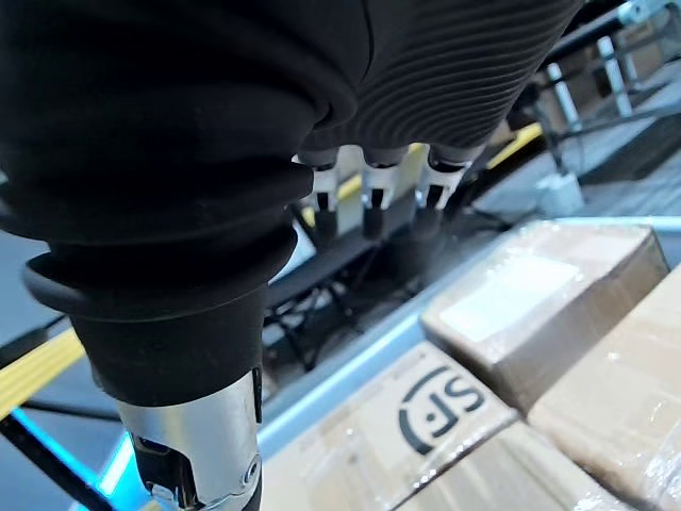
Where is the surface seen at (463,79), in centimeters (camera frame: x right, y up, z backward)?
(2.8, 4.0, -6.9)

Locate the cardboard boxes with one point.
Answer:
[531, 309]

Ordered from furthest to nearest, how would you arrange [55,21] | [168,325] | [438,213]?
[438,213] → [168,325] → [55,21]

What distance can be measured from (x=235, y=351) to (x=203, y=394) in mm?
12

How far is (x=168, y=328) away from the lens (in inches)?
2.40

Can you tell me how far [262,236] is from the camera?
2.58 inches

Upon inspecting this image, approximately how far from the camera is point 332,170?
13.6 centimetres

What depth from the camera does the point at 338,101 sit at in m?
0.061

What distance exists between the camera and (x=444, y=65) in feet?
0.212

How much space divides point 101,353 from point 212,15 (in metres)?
0.063

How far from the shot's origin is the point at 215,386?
0.072 m

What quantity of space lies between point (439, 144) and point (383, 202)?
0.063m

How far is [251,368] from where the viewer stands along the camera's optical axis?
79mm

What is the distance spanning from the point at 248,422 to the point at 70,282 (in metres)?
0.054

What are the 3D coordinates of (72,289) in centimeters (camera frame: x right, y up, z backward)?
(-4.4, -0.4, -5.4)

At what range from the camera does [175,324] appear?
6.1 centimetres

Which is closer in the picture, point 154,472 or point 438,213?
point 154,472

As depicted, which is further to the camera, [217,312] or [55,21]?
[217,312]
